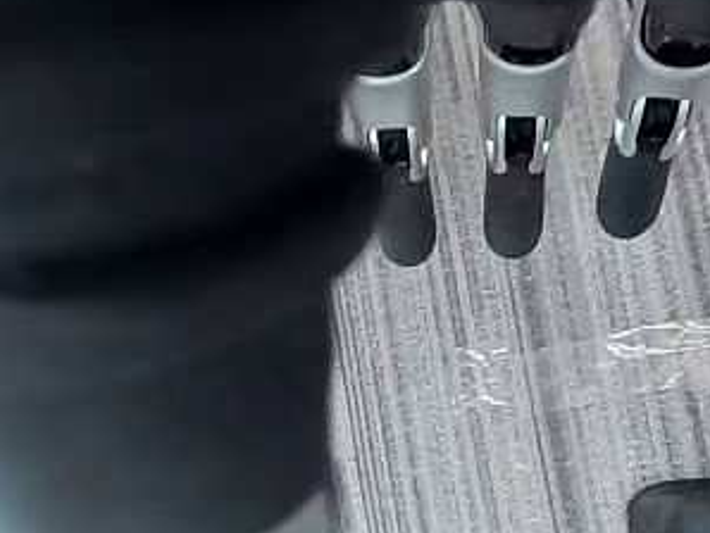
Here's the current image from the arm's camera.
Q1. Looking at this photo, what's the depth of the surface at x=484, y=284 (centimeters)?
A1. 63.9 centimeters

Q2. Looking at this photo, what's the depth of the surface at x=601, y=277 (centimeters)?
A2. 60.5 centimeters

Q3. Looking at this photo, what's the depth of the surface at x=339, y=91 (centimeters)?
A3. 5.2 centimeters

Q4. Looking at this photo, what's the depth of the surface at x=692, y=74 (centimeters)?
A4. 14.6 centimeters

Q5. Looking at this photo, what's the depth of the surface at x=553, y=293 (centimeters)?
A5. 61.4 centimeters

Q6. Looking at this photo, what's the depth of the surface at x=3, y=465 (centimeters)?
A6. 4.7 centimeters

